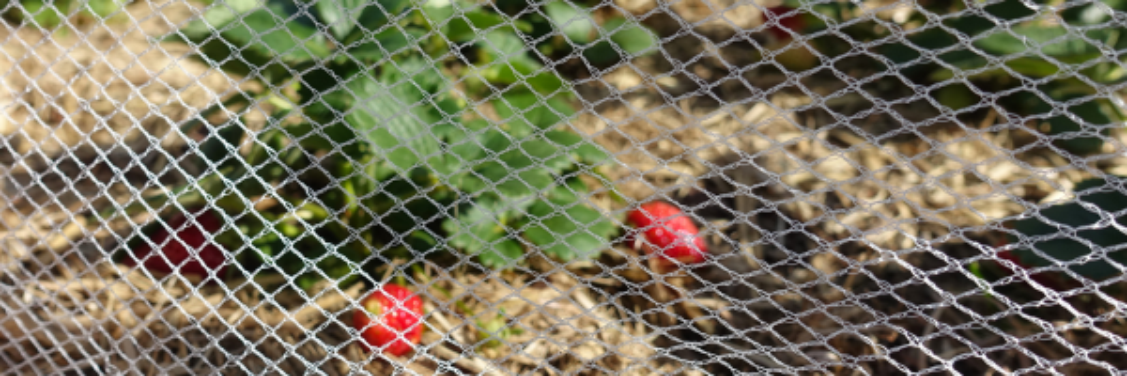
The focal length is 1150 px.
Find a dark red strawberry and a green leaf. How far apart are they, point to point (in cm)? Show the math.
Dark red strawberry: pixel (185, 247), depth ≈ 45.8 cm
Green leaf: pixel (1043, 40), depth ≈ 45.0 cm
Offset across the image ≈ 34.8 cm
Depth offset = 45.8 - 45.0 = 0.8 cm
Straight-line distance = √(offset across the image² + depth offset²) = √(34.8² + 0.8²) = 34.8 cm
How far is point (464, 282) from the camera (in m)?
0.488
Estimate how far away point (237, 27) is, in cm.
41.2
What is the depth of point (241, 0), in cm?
42.9
